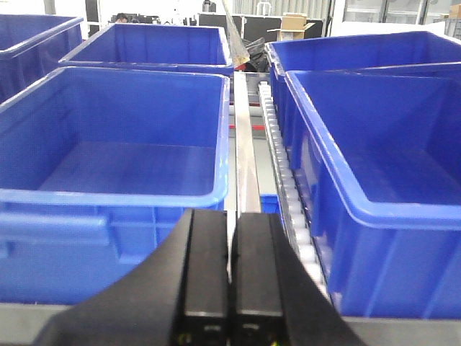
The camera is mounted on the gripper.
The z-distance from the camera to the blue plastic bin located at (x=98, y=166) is 67.6 centimetres.
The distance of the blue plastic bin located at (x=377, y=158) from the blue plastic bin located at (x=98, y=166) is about 57.0 centimetres.
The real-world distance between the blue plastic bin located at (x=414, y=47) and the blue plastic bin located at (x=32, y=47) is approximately 103.6 centimetres.
